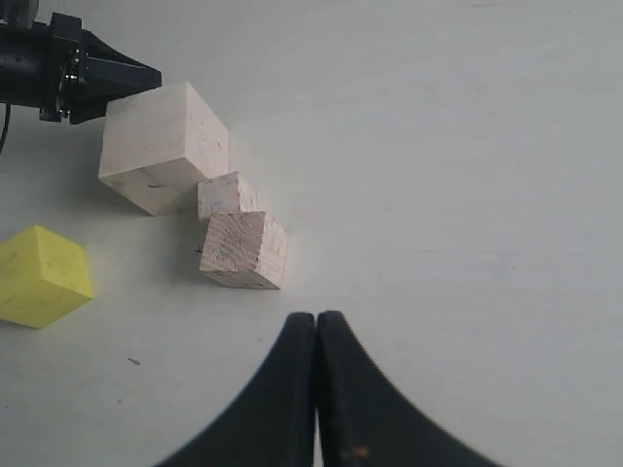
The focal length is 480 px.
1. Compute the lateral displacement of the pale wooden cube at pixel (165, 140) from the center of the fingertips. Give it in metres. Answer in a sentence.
The side-to-side move that centers the gripper on the pale wooden cube at pixel (165, 140) is 0.11 metres to the left.
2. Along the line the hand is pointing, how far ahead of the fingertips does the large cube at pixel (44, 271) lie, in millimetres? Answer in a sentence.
In the pointing direction, the distance still to close between the jaws and the large cube at pixel (44, 271) is 262 millimetres.
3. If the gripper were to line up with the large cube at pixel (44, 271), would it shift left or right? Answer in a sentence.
The large cube at pixel (44, 271) is positioned to the gripper's left.
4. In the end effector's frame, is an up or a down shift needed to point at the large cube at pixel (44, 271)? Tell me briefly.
Move down.
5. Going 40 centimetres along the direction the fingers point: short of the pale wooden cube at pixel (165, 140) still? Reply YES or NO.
NO
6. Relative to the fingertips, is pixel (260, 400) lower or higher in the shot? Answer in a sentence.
Pixel (260, 400) is lower in the shot.
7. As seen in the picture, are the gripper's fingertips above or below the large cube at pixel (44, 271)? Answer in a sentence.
In the picture, the gripper's fingertips are below the large cube at pixel (44, 271).
